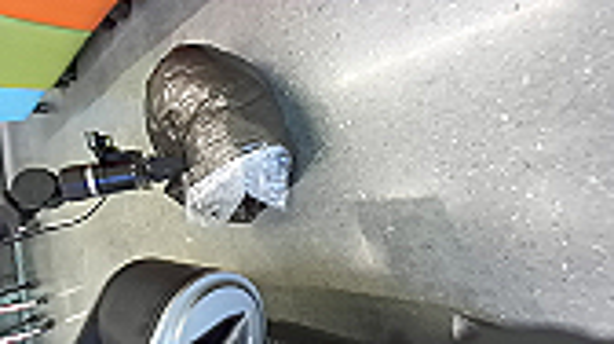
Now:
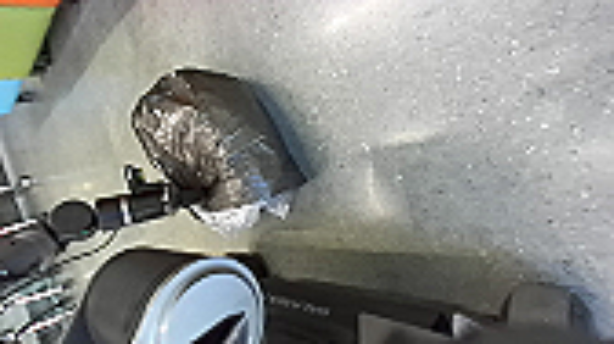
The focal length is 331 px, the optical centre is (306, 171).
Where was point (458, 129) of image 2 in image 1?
[449, 190]
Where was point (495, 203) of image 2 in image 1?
[480, 264]
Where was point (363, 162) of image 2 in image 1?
[358, 210]
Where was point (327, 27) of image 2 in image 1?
[337, 82]
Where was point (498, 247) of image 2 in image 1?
[481, 309]
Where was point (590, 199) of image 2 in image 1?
[569, 271]
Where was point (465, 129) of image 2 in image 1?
[456, 190]
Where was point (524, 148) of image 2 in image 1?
[509, 214]
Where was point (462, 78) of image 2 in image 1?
[457, 142]
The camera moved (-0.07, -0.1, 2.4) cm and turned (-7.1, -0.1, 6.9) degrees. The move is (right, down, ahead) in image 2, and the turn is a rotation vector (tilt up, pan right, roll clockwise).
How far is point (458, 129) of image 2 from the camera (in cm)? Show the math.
Match in image 1: (449, 190)
Lens distortion: small
With the camera's turn undone = (449, 190) rotated by (7.1, 0.1, -6.9) degrees = (449, 132)
Shift in x = 449 - 458 = -9 px, too small to triangulate
Depth ≈ 43.3 cm
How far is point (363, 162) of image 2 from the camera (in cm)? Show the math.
Match in image 1: (358, 210)
Lens distortion: small
With the camera's turn undone = (358, 210) rotated by (7.1, 0.1, -6.9) degrees = (360, 162)
Shift in x = 360 - 363 = -3 px, too small to triangulate
Depth ≈ 53.7 cm
